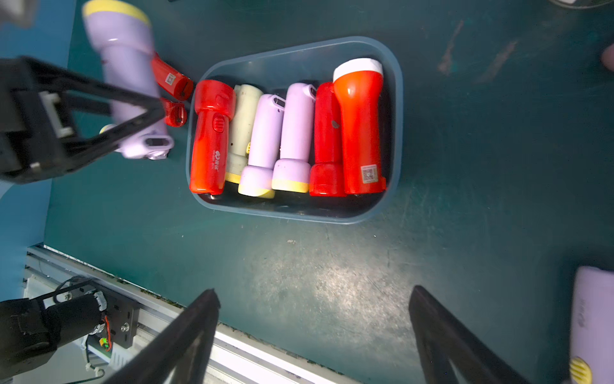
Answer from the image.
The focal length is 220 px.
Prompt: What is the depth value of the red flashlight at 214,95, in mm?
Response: 246 millimeters

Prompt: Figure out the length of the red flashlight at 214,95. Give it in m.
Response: 0.122 meters

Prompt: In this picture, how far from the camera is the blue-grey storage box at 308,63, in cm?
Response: 23.5 centimeters

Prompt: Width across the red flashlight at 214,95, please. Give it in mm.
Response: 37 millimeters

